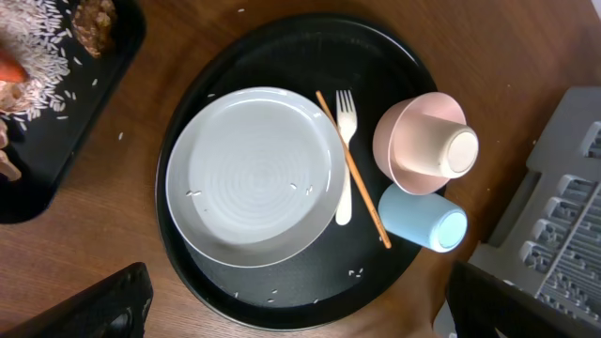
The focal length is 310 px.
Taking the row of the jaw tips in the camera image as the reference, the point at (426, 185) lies above it.
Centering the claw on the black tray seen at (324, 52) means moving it 2 cm right and 4 cm up.
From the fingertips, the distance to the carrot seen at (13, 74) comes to 26 cm.
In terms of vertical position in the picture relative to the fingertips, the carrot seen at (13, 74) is further up.
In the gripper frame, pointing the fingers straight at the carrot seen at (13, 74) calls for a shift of 21 cm left and 4 cm up.
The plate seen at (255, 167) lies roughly 23 cm from the fingertips.
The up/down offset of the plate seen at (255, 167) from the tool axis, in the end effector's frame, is 7 cm down.
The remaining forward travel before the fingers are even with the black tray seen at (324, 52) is 27 cm.
